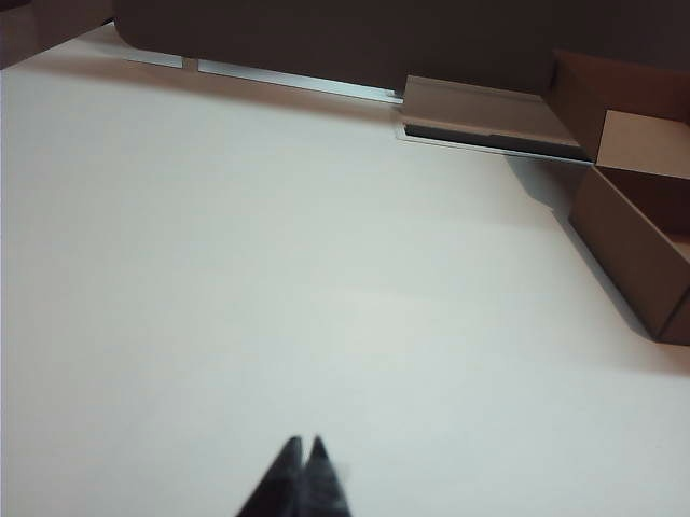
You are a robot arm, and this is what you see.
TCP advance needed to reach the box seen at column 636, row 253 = 29.0 centimeters
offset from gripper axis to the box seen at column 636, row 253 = right by 23.6 centimeters; down by 11.0 centimeters
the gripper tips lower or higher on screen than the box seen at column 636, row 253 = lower
